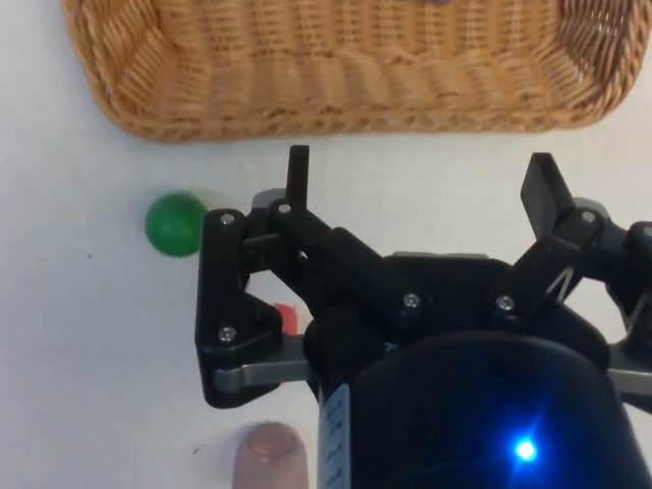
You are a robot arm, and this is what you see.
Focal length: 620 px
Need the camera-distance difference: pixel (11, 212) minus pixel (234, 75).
~6.7 centimetres
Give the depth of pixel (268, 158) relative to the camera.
~42.7 centimetres
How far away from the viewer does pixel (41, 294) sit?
~47.6 centimetres
